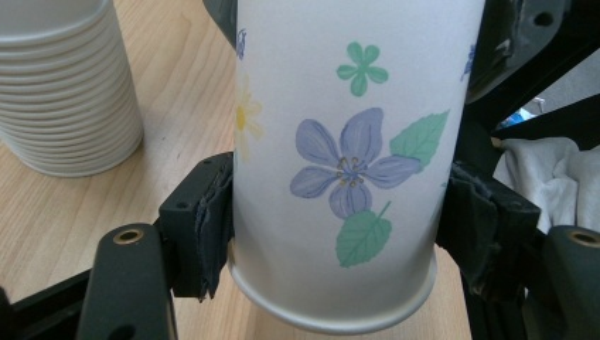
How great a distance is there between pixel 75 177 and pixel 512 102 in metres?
0.452

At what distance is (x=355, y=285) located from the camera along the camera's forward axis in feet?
0.249

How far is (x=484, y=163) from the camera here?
0.300 m

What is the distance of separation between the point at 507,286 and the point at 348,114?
0.058m

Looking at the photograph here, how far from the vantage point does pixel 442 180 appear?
7.6 centimetres

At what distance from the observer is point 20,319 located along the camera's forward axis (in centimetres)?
5.6

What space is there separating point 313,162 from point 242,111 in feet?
0.071

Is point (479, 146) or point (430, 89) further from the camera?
point (479, 146)

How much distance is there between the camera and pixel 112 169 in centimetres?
19.1

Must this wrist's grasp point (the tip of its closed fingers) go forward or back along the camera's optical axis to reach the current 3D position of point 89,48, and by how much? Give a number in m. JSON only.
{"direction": "forward", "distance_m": 0.018}

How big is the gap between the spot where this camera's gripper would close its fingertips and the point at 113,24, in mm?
124

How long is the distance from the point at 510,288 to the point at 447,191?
0.028 m

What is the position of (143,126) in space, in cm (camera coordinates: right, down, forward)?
(-10.9, -3.0, 21.3)

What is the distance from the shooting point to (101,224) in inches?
6.81

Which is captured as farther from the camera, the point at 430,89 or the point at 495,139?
the point at 495,139

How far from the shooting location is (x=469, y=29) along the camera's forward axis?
0.062 metres

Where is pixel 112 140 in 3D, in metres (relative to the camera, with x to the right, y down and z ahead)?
(-0.109, -0.017, 0.177)

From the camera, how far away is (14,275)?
15.1cm

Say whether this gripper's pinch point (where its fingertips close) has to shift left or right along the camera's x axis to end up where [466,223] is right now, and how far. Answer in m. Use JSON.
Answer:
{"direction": "right", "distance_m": 0.035}

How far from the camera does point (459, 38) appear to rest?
62 millimetres

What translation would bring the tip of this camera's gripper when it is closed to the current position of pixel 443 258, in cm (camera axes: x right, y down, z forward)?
(9.3, 5.6, 10.6)

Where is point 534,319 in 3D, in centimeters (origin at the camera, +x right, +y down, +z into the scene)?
(5.1, 3.2, 6.6)

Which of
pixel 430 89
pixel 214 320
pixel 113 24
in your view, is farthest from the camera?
pixel 214 320

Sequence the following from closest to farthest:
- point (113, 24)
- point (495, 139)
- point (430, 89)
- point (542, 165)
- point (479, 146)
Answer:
point (430, 89), point (113, 24), point (542, 165), point (479, 146), point (495, 139)

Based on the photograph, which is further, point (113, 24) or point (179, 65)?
point (179, 65)

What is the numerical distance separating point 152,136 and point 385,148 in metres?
0.190

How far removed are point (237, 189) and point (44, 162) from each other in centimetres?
15.3
